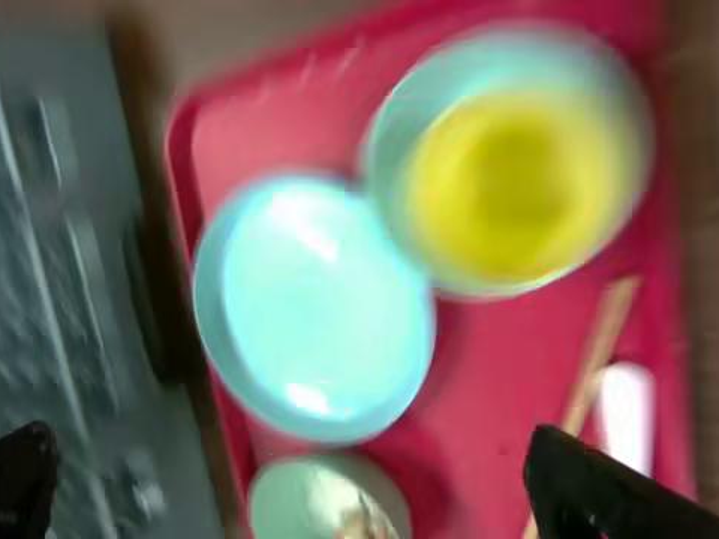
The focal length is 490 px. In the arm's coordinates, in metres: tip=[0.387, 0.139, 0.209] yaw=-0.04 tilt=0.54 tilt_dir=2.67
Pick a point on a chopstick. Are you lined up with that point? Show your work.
Chopstick: at (617, 297)
Going straight down, the gripper lands at: (445, 291)
Offset right in the image ≈ 0.071 m
Offset up in the image ≈ -0.012 m
Image right, in the arm's axes = (cos(yaw), sin(yaw)) = (cos(-0.04), sin(-0.04)) = (0.999, -0.040)
Image up, in the arm's axes = (-sin(yaw), cos(yaw)) = (0.040, 0.999)
Move = offset right × image right + offset up × image up = 0.071 × (0.999, -0.040) + (-0.012) × (0.040, 0.999) = (0.070, -0.015) m
Target = tip + move = (0.387, 0.139) + (0.070, -0.015) = (0.457, 0.124) m
Length of the move = √(0.070² + (-0.015)²) = 0.072 m
Lined up (within 0.02 m)? 0.072 ≥ 0.02, so no
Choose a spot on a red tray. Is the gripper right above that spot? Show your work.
Red tray: at (274, 119)
Going straight down, the gripper lands at: (445, 291)
Offset right in the image ≈ -0.138 m
Offset up in the image ≈ 0.085 m
Image right, in the arm's axes = (cos(yaw), sin(yaw)) = (cos(-0.04), sin(-0.04)) = (0.999, -0.040)
Image up, in the arm's axes = (-sin(yaw), cos(yaw)) = (0.040, 0.999)
Move = offset right × image right + offset up × image up = -0.138 × (0.999, -0.040) + 0.085 × (0.040, 0.999) = (-0.134, 0.090) m
Target = tip + move = (0.387, 0.139) + (-0.134, 0.090) = (0.253, 0.229) m
Length of the move = √((-0.134)² + 0.090²) = 0.161 m
Lined up (within 0.02 m)? 0.161 ≥ 0.02, so no
